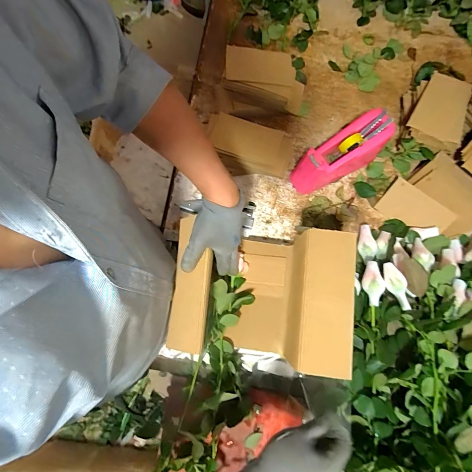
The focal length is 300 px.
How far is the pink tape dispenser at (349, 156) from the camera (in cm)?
62.9
